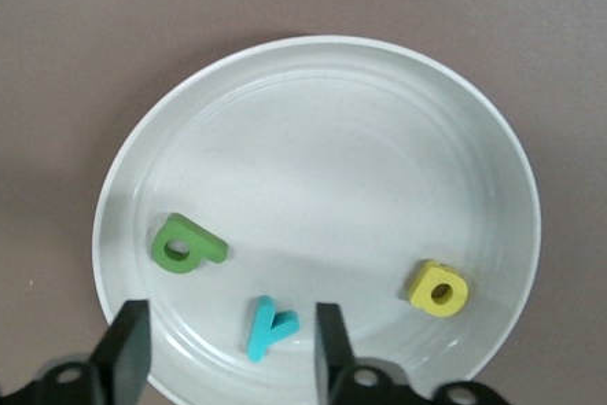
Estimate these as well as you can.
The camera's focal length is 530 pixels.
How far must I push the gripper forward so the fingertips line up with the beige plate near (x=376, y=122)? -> Roughly 8.2 cm.
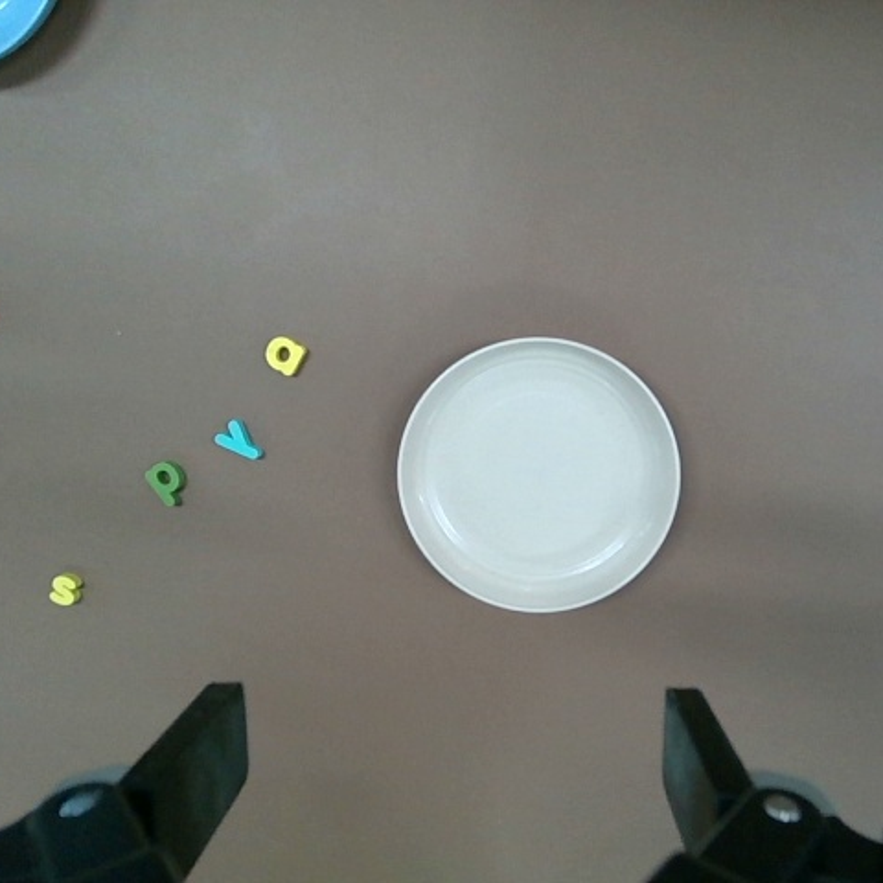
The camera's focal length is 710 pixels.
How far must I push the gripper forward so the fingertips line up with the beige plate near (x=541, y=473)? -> Roughly 36.0 cm.
